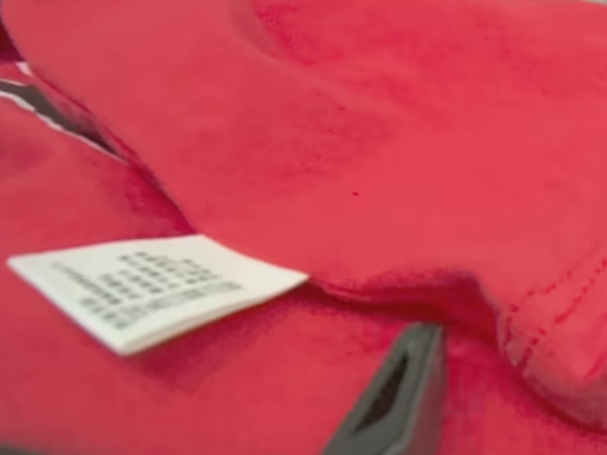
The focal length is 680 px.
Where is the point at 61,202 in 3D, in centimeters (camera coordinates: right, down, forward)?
(-4.5, -0.4, 15.4)

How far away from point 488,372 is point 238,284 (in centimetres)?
4.4

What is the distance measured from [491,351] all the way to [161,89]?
92 millimetres

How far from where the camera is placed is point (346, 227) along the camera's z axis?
0.134 m

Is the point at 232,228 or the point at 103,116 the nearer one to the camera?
the point at 232,228

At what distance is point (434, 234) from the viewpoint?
0.414 feet

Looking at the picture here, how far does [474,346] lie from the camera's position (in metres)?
0.114

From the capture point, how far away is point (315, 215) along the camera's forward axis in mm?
139

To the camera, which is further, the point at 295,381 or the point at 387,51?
the point at 387,51

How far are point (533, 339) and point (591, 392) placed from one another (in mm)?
12

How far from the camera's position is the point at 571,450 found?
9.7 cm

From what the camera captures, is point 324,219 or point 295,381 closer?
point 295,381

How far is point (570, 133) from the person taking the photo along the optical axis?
0.479 feet

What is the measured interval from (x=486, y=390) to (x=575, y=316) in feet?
0.065

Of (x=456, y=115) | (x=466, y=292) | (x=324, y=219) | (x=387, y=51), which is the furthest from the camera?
(x=387, y=51)

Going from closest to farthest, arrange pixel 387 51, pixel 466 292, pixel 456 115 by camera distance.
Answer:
pixel 466 292 → pixel 456 115 → pixel 387 51

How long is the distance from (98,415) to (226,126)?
63mm

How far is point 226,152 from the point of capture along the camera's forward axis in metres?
0.152

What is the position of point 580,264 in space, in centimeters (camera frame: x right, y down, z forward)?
(4.6, 0.6, 10.9)

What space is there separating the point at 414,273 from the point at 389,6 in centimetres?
9.9

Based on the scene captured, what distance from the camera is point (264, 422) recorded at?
4.48 inches

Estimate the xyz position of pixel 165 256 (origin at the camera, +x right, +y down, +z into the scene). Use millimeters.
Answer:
(-22, 5, 130)

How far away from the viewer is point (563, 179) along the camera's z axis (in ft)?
0.440
